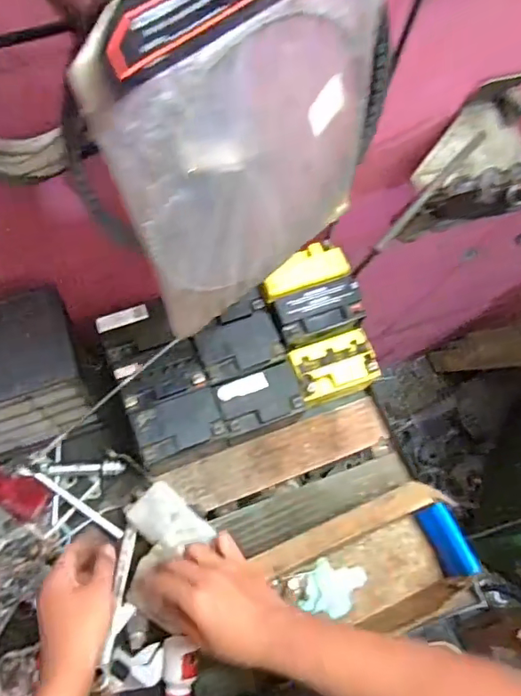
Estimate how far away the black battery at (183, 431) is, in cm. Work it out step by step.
Edges: (137, 446), (221, 416)
Physical size: about 11.8 cm
Size in pixels = sqrt((221 - 137)^2 + (446 - 416)^2) = 89 px
Focal length: about 520 px
Distance = focal length * physical size / size in pixels = 520 * 11.8 / 89 = 68.9 cm
